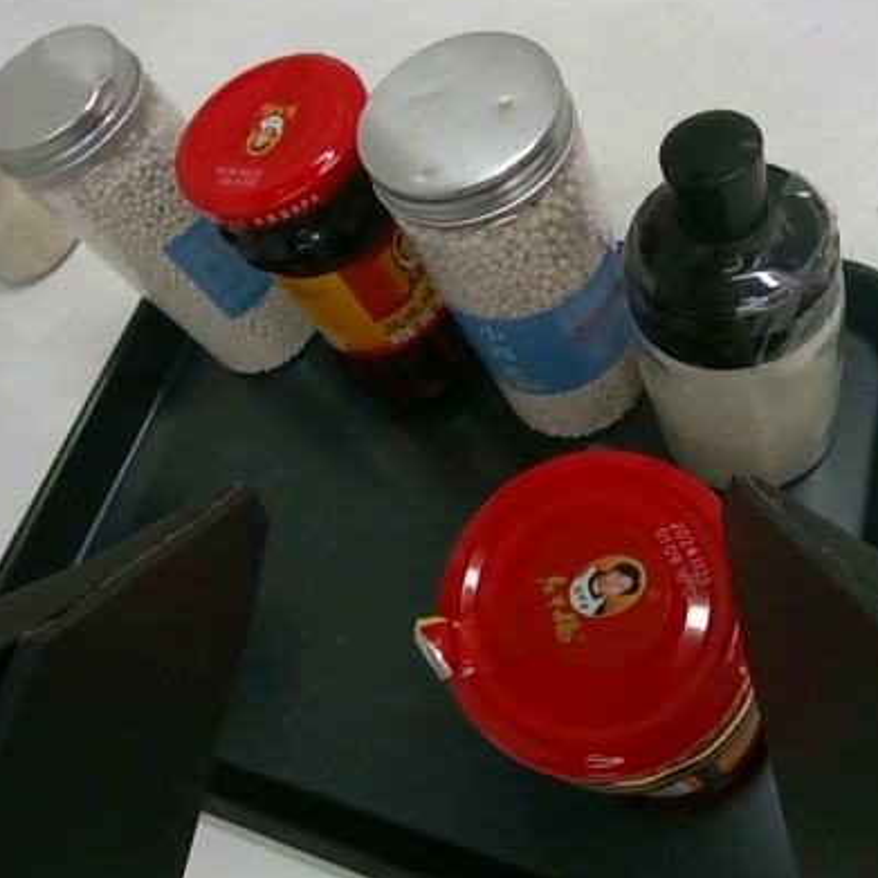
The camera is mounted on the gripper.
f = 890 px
Input: What's the silver-capped jar at <468, 133>'s width (centimeters)?
Output: 5 cm
Input: Can you tell how far the red-capped jar at <584, 636> is from the camera?
[1] 7 cm
[2] 28 cm
[3] 17 cm
[4] 11 cm
Output: [3]
Input: Give me the range from the camera to the silver-capped jar at <468, 133>.
[1] 13 cm
[2] 23 cm
Output: [2]
